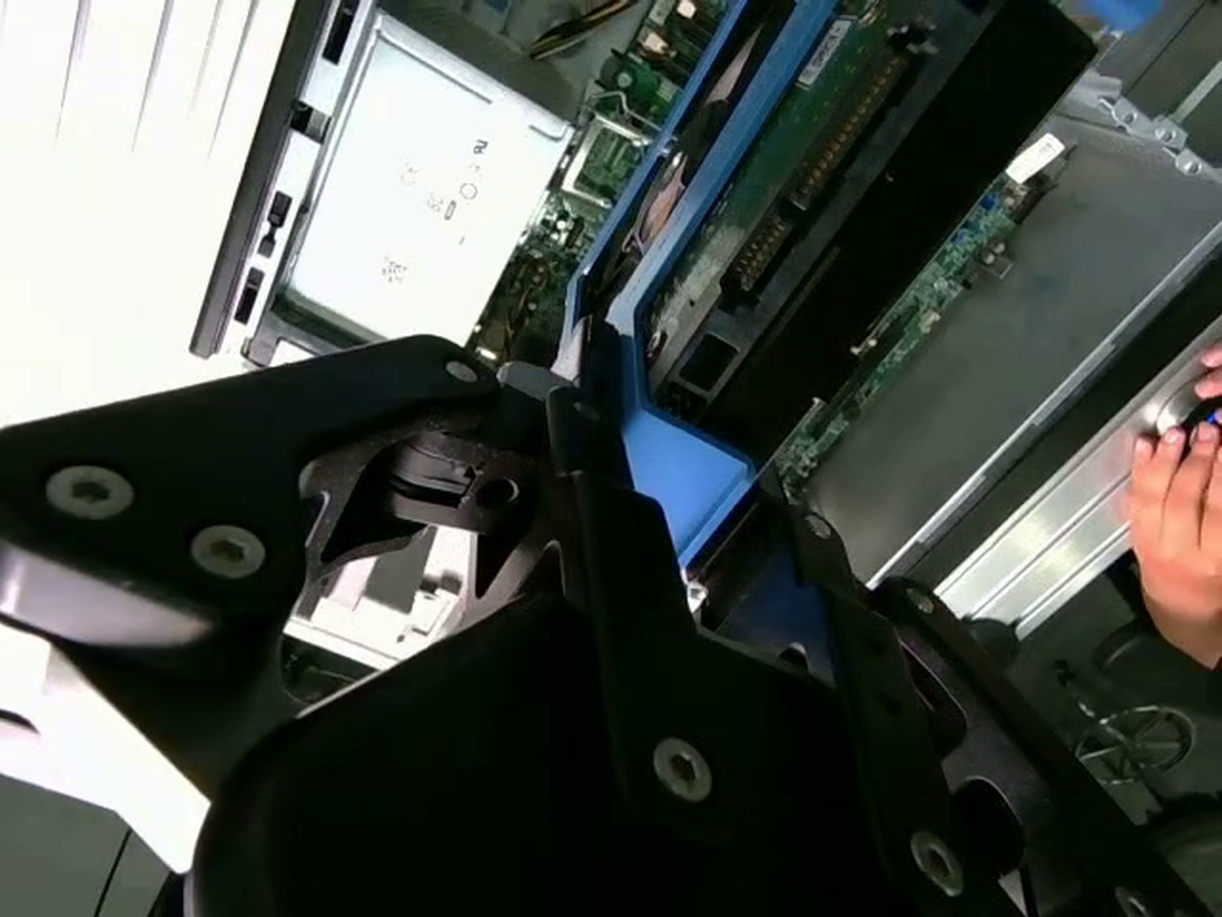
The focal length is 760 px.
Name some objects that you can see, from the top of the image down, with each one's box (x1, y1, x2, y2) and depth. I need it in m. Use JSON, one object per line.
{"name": "green circuit board", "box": [651, 0, 911, 340], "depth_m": 0.119}
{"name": "green circuit board", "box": [468, 0, 682, 365], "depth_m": 0.400}
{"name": "green circuit board", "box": [773, 176, 1025, 501], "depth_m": 0.441}

